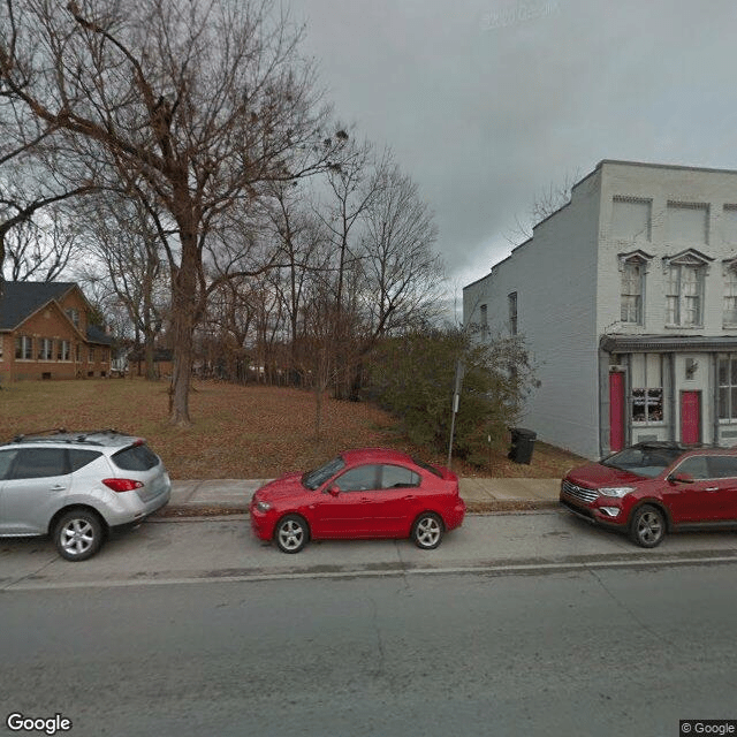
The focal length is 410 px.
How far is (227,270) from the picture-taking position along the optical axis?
2162cm

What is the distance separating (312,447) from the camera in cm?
1220

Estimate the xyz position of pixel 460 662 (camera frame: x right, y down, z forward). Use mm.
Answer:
(760, 2443, 3416)

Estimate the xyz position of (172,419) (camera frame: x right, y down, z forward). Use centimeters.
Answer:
(-676, 176, 1416)

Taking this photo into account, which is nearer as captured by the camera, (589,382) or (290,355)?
(589,382)

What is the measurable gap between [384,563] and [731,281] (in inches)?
600

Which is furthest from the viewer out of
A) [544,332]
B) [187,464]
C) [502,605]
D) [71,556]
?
[544,332]

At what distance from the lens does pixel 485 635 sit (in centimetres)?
382

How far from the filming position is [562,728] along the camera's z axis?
2.73 meters

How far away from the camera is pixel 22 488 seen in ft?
18.0

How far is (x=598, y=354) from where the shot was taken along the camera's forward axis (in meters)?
12.8

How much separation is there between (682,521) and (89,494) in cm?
857

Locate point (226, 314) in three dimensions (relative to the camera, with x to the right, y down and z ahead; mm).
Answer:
(-7303, -2750, 21125)

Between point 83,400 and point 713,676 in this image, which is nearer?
point 713,676

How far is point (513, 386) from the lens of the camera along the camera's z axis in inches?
432

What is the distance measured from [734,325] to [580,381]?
17.4 feet

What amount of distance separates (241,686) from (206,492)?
563 centimetres

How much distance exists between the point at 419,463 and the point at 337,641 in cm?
320

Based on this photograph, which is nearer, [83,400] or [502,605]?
[502,605]

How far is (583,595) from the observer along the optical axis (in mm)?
4617

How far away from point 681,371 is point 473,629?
13282 millimetres

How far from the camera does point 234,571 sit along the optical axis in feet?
16.9

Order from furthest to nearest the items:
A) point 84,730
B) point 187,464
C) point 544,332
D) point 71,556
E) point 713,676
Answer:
point 544,332 > point 187,464 > point 71,556 > point 713,676 > point 84,730
